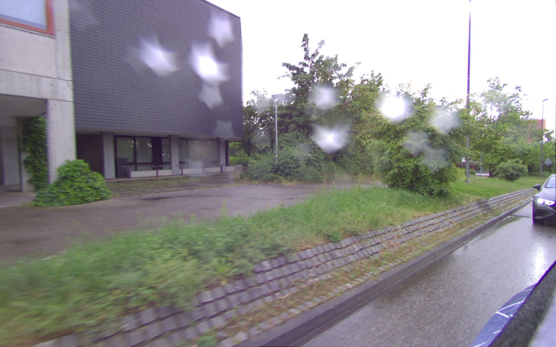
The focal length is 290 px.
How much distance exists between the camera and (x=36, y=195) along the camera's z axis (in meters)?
6.81

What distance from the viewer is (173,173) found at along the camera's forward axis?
17803 millimetres

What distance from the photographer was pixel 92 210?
602 centimetres

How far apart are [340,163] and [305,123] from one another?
12.5 ft

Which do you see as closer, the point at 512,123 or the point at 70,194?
the point at 70,194

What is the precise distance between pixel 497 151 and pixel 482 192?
38.9m

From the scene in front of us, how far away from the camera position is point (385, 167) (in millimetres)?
9886

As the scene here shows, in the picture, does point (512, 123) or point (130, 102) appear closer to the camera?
point (130, 102)

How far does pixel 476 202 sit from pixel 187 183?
10.9 metres

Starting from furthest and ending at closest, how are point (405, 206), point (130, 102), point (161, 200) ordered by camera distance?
point (130, 102) > point (161, 200) > point (405, 206)

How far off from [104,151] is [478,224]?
16.0 metres

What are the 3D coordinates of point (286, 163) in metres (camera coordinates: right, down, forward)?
(0.55, -0.31, 13.14)

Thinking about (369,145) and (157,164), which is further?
(157,164)

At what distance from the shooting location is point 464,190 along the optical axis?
35.1 ft

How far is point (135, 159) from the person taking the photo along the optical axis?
18108 mm

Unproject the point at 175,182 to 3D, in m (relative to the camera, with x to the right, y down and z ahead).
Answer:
(-4.38, 0.52, 12.79)

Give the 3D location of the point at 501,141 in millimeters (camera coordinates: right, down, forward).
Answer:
(33767, -4132, 42784)

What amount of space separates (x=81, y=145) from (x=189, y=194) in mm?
11841

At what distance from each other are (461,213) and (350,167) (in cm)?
1079

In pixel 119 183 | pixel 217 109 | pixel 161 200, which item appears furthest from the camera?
pixel 217 109

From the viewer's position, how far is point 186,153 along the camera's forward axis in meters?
21.2

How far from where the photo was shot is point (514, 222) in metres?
8.38

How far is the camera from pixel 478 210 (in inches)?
352
